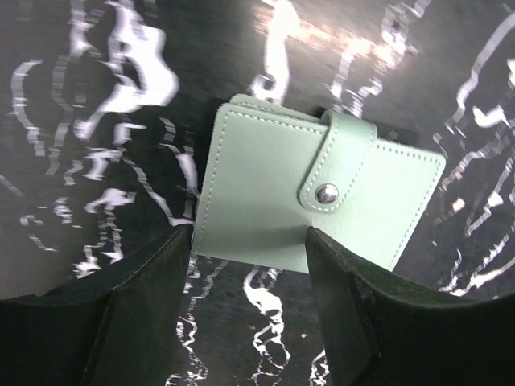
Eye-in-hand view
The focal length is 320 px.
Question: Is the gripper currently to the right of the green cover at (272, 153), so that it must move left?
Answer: No

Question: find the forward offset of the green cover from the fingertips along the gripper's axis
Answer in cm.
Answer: 1.5

